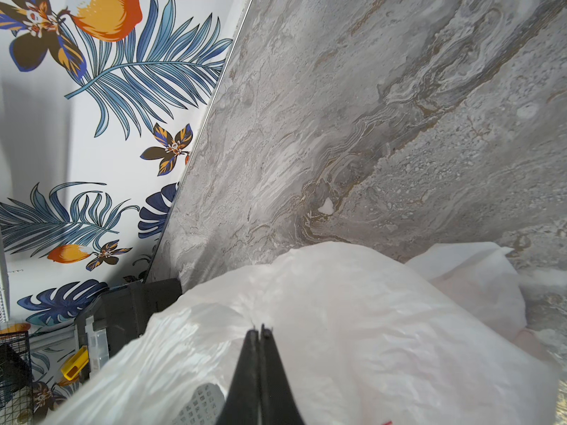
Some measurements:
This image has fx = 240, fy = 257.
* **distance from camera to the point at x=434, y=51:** 8.8 inches
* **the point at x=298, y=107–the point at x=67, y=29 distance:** 12.8 inches
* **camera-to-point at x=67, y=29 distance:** 11.4 inches
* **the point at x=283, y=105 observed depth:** 13.3 inches
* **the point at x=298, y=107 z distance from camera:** 12.7 inches
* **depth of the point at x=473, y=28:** 8.2 inches
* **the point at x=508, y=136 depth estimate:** 7.8 inches
